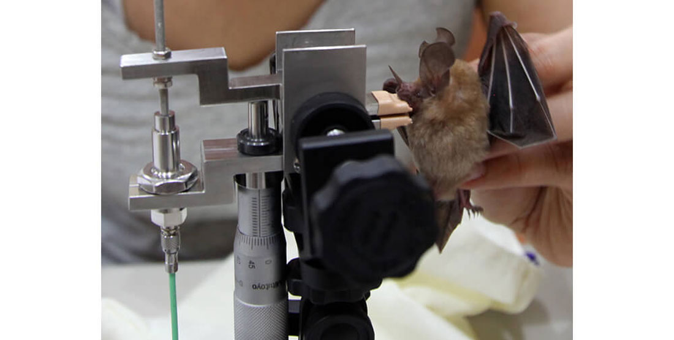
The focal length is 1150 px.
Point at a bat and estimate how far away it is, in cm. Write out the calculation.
Position in the image: (469, 113)
Edges: (436, 242), (507, 20)
Size in the image = sqrt((507 - 436)^2 + (242 - 20)^2) = 233 px
Real size ≈ 9.4 cm
Depth = focal length * real size / size in the image = 1150 * 9.4 / 233 = 46.4 cm
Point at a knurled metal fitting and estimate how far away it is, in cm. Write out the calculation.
Position in the image: (167, 182)
Edges: (137, 182), (198, 176)
Size in the image = sqrt((198 - 137)^2 + (182 - 176)^2) = 61 px
Real size ≈ 2.2 cm
Depth = focal length * real size / size in the image = 1150 * 2.2 / 61 = 41.5 cm
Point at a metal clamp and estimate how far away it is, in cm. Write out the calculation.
Position in the image: (206, 75)
Edges: (122, 58), (278, 90)
Size in the image = sqrt((278 - 122)^2 + (90 - 58)^2) = 159 px
Real size ≈ 5.6 cm
Depth = focal length * real size / size in the image = 1150 * 5.6 / 159 = 40.5 cm
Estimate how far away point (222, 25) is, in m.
0.537
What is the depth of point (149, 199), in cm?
41.2
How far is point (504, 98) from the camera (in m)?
0.462
